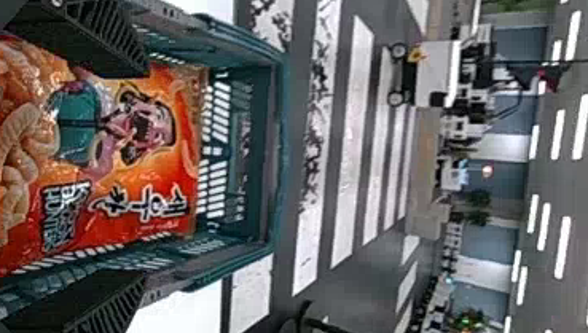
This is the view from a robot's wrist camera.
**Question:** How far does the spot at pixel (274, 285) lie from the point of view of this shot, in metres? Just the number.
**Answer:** 2.241

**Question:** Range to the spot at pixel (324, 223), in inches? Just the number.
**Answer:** 113.2

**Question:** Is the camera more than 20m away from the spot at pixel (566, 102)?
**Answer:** No

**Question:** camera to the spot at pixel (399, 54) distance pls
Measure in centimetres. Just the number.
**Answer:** 402.0

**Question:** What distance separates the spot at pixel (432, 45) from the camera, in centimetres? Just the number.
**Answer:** 390.3

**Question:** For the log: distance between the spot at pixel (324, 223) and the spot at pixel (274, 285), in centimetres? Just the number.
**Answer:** 79.9

